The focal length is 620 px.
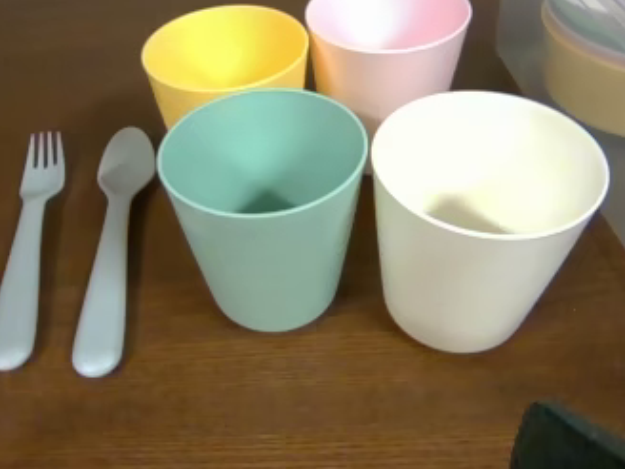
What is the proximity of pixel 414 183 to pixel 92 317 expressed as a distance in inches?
6.06

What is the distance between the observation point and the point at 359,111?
299 mm

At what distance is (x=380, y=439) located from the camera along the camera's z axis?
24.2 cm

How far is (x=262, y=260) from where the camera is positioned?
0.224 metres

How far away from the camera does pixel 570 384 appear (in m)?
0.258

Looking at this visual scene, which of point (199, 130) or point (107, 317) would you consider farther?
point (107, 317)

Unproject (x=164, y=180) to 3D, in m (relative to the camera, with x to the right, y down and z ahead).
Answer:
(-0.053, -0.020, 0.218)

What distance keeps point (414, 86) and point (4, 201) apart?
0.234 metres

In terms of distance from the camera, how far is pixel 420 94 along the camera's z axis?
29.4cm

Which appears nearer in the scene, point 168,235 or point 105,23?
point 168,235

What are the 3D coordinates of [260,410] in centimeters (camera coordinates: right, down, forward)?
(-2.2, 7.1, 25.0)

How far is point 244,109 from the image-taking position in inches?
10.09

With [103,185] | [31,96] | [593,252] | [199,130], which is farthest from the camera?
[31,96]

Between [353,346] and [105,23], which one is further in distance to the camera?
[105,23]

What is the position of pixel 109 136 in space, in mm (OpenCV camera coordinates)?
(-128, -62, 376)

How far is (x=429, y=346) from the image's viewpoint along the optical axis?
26.8 centimetres

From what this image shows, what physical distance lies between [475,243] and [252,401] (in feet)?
0.368

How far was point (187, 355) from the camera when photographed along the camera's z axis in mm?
267

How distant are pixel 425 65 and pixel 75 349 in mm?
199

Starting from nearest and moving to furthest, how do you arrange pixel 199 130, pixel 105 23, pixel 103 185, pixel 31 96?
pixel 199 130 → pixel 103 185 → pixel 31 96 → pixel 105 23

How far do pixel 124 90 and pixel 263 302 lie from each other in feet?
0.757

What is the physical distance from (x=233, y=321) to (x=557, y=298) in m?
0.142

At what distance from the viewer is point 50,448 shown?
0.237m
